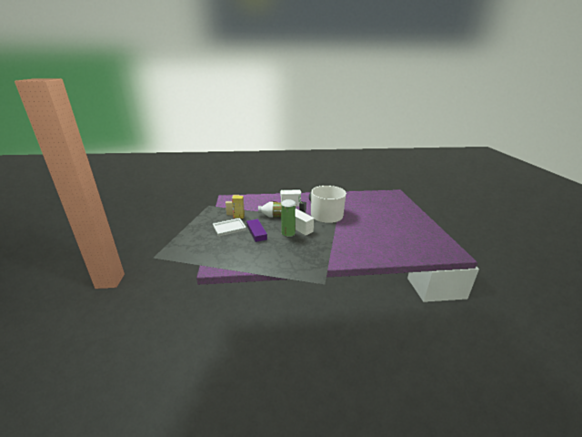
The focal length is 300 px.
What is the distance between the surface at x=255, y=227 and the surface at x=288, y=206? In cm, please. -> Approximately 16.5 centimeters.
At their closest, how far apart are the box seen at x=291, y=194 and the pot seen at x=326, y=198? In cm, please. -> Approximately 6.9 centimeters.
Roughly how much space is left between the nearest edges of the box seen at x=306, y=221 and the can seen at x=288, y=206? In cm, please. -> Approximately 1.5 centimeters.
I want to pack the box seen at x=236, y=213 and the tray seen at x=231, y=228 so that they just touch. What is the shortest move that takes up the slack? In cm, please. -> Approximately 2.1 centimeters.
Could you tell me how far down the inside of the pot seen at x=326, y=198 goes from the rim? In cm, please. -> Approximately 10.1 centimeters.
